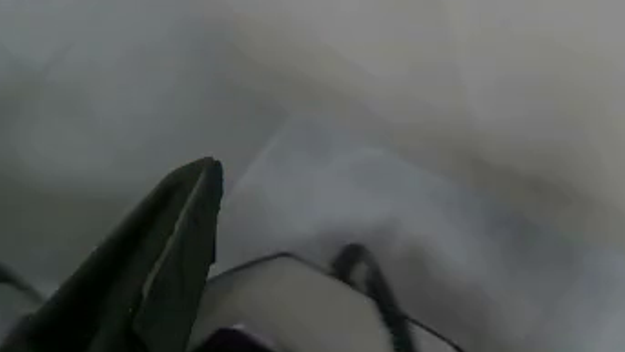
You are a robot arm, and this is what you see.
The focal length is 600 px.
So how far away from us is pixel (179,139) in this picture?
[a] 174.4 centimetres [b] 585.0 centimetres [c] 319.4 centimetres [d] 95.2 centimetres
d
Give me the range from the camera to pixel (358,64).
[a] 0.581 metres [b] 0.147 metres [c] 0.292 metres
a
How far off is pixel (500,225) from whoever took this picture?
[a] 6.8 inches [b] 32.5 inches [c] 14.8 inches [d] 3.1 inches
b
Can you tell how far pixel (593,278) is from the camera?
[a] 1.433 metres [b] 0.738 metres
b
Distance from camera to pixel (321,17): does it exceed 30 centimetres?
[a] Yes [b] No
a
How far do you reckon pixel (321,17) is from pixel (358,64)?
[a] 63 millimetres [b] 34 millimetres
a
